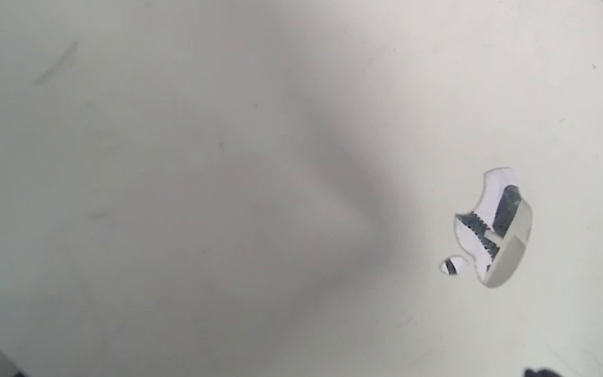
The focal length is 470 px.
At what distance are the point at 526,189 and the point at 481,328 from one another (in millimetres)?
41

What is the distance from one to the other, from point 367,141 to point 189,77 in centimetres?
4.7

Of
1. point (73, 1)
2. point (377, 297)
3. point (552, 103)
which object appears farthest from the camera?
point (552, 103)

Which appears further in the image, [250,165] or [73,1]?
[250,165]

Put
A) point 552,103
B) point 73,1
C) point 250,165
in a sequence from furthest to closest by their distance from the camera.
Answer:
1. point 552,103
2. point 250,165
3. point 73,1

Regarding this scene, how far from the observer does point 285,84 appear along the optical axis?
0.11 metres

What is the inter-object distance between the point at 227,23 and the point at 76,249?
0.177 ft

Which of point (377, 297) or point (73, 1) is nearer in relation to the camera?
point (73, 1)

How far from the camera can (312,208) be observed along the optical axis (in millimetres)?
117

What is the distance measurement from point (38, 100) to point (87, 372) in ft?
0.18

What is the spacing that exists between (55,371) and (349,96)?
0.09 metres

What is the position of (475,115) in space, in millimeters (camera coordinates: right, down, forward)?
(49, -20, 134)

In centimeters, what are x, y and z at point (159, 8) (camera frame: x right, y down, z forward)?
(-2.9, -3.5, 9.3)

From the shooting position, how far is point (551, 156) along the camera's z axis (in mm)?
154

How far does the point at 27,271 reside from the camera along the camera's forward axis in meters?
0.10

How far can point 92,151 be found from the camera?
94mm

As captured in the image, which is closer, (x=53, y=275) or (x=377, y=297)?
(x=53, y=275)

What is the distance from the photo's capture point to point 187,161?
4.01 inches

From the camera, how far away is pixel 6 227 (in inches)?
3.63

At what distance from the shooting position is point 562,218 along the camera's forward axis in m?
0.16

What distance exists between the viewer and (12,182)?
0.09 metres

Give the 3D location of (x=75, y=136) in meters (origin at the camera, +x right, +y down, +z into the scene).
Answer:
(-0.045, -0.010, 0.093)

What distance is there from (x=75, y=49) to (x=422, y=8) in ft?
0.28
